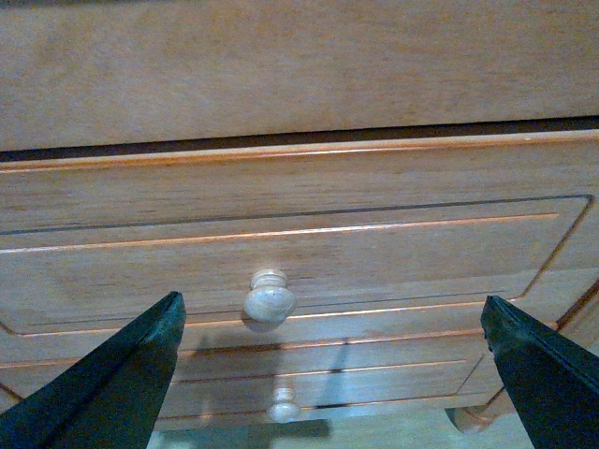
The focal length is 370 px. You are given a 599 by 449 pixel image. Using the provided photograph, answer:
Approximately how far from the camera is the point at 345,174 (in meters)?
0.14

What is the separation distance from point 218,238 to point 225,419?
0.22m

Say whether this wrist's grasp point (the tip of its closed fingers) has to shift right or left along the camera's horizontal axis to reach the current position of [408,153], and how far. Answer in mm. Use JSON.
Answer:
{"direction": "right", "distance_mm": 30}

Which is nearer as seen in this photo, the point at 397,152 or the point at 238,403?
the point at 397,152

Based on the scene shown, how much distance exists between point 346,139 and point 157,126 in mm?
63

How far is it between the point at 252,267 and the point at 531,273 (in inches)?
5.62

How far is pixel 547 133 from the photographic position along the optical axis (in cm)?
13.2

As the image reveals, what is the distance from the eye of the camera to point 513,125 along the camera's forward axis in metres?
0.13

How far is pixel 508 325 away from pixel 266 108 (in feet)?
0.30

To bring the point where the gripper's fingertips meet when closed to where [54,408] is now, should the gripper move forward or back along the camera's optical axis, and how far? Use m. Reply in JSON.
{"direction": "back", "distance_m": 0.041}

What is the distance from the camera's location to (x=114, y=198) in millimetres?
137

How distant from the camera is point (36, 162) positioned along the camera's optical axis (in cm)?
12.7

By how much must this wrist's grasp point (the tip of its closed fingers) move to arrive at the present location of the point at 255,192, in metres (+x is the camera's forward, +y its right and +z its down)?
(0.038, -0.025, -0.035)

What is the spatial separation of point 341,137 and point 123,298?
0.428ft

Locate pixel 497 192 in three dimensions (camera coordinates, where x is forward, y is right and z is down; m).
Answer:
(0.147, 0.079, -0.015)

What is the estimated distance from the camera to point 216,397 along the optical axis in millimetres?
276

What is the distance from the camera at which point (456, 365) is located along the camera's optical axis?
0.27 meters

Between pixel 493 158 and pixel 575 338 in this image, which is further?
pixel 575 338

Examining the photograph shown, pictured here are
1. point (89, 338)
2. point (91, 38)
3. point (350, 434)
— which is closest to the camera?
point (91, 38)

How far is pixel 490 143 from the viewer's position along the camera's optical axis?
0.13m

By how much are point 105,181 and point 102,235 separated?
0.03m

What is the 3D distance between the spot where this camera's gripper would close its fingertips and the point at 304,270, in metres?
0.07

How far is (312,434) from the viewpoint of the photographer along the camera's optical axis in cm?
41.9

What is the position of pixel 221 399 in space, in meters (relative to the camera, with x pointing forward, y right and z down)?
(0.281, -0.059, 0.129)

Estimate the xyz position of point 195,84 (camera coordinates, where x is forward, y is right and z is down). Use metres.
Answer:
(0.112, -0.031, -0.044)

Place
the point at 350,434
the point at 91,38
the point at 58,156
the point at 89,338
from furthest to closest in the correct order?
the point at 350,434 > the point at 89,338 > the point at 58,156 > the point at 91,38
